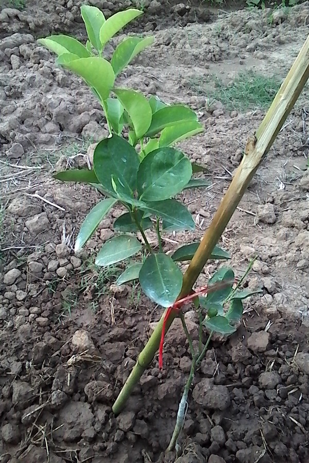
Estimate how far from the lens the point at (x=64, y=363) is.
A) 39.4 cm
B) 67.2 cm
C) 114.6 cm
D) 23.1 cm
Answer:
C
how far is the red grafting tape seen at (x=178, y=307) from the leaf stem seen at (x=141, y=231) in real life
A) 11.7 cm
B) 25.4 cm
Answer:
A
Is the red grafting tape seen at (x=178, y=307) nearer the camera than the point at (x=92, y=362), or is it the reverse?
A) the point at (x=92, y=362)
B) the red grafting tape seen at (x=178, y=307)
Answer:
B
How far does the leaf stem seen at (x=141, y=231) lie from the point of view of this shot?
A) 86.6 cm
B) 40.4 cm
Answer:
A
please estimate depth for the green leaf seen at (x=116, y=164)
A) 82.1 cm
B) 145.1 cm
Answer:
A
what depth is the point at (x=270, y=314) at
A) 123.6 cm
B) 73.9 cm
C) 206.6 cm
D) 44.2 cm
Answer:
A
